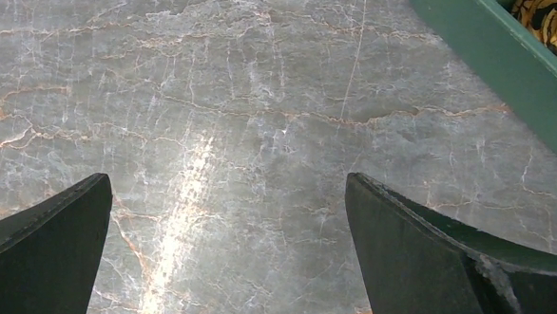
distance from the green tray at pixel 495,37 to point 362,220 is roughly 12.1 centimeters
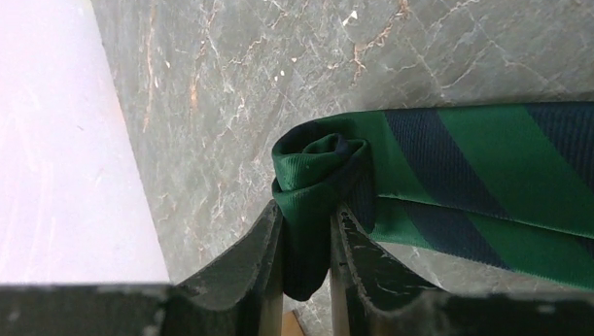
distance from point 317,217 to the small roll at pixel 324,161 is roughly 1.7 centimeters
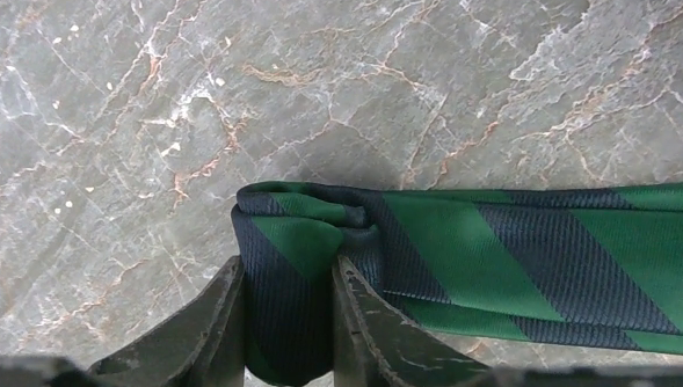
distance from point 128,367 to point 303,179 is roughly 11.9 centimeters
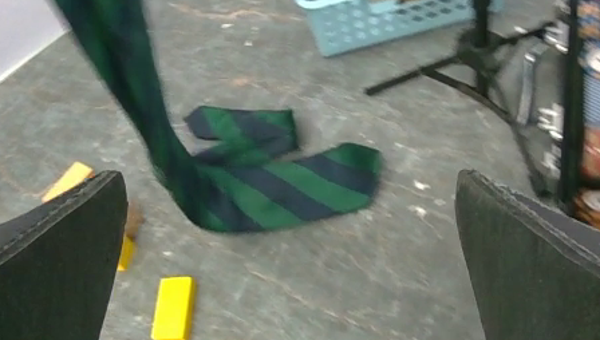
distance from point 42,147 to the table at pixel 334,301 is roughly 37.3 centimeters
